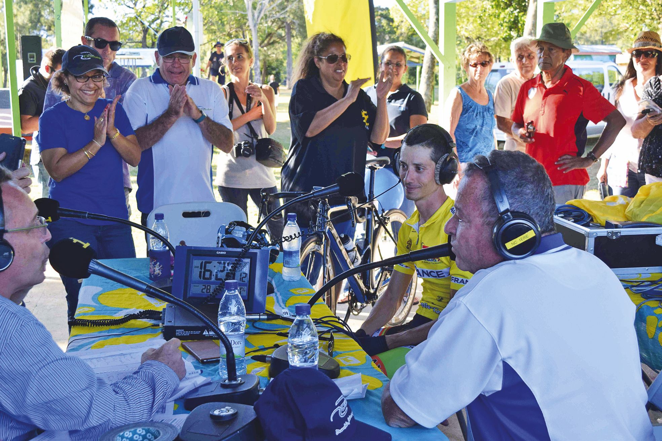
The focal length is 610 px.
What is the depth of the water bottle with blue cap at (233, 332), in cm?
207.0
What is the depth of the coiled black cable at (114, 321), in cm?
238.9
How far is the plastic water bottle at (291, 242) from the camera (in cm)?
301.2
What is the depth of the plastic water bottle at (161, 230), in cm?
324.2
